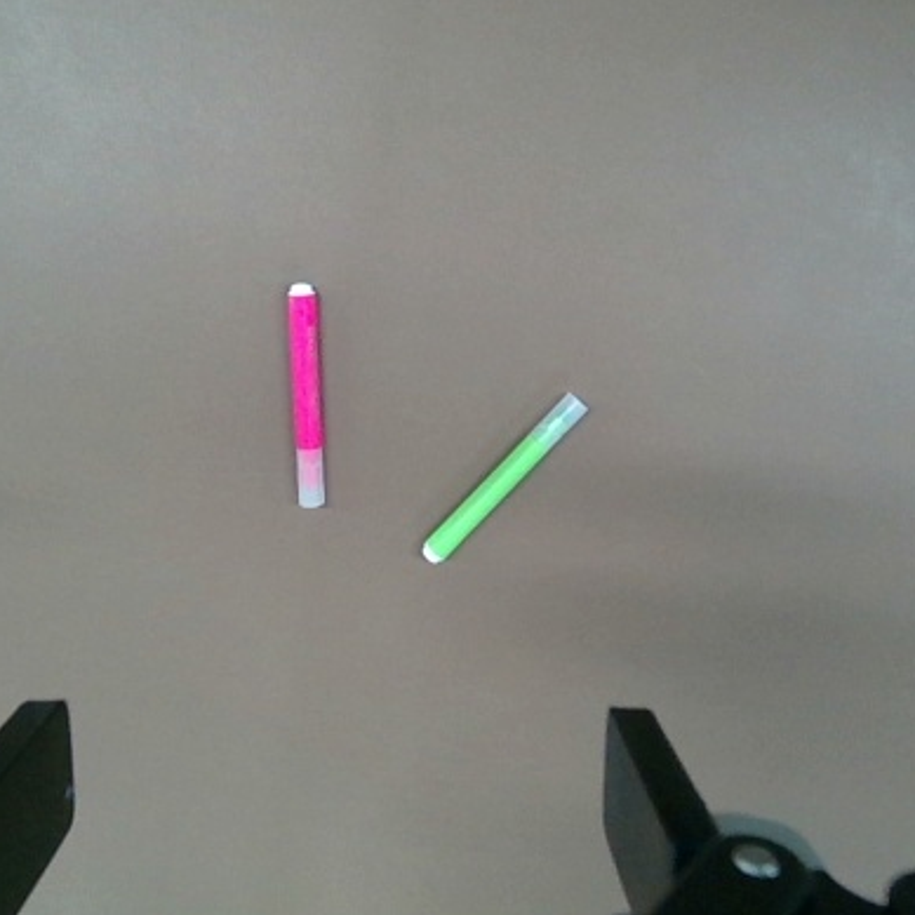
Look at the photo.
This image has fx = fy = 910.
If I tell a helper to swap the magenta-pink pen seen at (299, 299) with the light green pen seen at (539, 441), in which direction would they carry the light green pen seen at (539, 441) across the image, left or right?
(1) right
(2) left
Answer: (2) left
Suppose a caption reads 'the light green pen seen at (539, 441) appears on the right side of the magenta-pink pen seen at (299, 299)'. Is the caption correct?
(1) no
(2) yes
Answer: (2) yes
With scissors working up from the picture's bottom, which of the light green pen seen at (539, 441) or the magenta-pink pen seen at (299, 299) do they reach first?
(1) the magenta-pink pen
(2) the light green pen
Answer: (2) the light green pen
